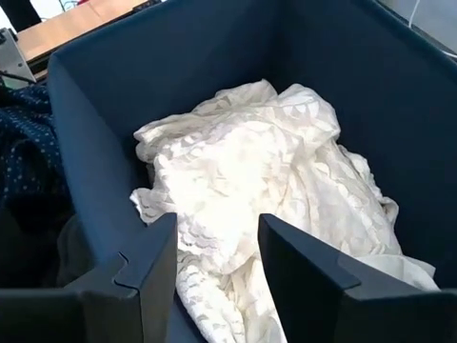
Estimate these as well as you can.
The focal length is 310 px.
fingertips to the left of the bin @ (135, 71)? nope
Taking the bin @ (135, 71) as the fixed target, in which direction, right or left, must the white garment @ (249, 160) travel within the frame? left
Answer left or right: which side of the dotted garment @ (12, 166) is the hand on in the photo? right
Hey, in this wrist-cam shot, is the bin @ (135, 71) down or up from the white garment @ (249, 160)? up
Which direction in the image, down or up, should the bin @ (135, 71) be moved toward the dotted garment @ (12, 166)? down
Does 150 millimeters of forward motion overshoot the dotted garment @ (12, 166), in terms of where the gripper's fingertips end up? nope
